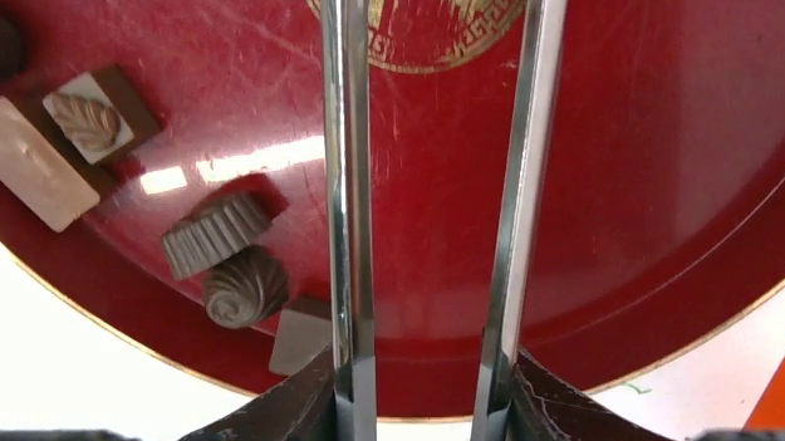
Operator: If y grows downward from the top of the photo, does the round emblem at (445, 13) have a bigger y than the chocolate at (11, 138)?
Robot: No.
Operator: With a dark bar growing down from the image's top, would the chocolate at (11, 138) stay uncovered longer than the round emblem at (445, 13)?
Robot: Yes.
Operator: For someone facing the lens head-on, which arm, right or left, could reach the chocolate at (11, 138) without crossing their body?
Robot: Right.
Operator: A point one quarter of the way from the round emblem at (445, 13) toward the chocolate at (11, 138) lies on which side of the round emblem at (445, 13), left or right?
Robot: Left.
